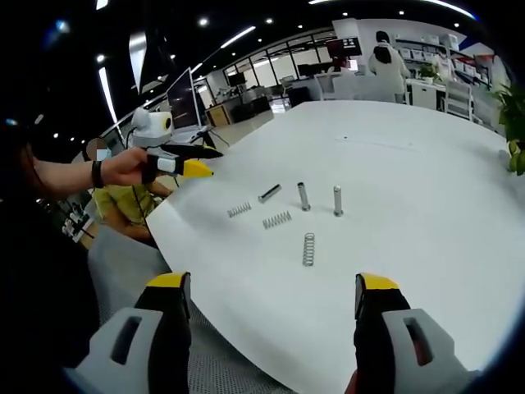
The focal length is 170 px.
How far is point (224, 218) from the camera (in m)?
0.376
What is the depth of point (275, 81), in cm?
504.5
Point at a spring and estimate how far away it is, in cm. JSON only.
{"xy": [285, 217], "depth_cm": 32.2}
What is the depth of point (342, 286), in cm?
19.6
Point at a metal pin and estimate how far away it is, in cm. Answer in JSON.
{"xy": [305, 204], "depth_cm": 31.2}
